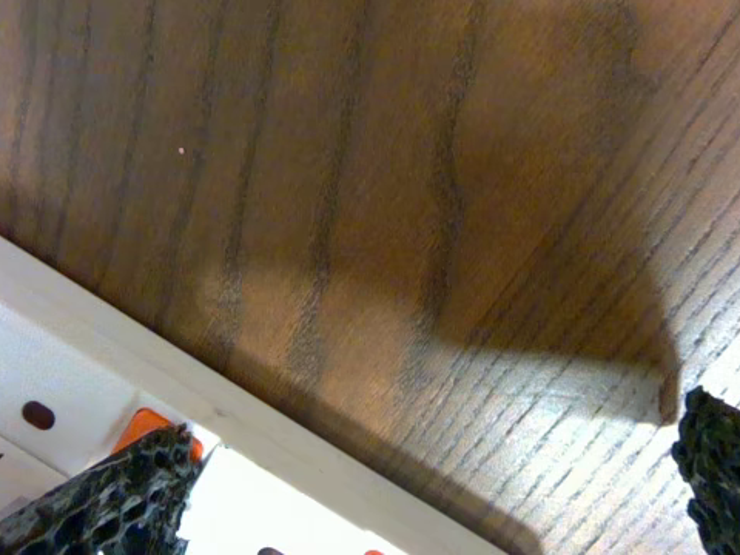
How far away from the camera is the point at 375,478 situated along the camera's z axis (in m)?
0.114

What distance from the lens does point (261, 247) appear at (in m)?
0.110

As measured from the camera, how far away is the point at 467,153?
94 millimetres

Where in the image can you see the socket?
[28, 384]

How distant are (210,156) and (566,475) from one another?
10.4cm

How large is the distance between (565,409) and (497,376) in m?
0.016

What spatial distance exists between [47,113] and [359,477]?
0.344 feet

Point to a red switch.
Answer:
[153, 424]

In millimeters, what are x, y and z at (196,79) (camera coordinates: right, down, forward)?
(-34, -40, 103)

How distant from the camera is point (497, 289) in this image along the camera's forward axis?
100mm

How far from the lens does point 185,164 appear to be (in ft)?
0.356

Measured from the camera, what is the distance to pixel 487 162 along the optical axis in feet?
0.307

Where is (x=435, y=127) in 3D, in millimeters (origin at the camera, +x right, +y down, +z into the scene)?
(13, -29, 94)

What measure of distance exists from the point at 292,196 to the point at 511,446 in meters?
0.073

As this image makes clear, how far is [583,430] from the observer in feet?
0.345

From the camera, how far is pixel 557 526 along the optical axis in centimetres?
11.4

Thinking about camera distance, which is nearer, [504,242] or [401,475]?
[504,242]
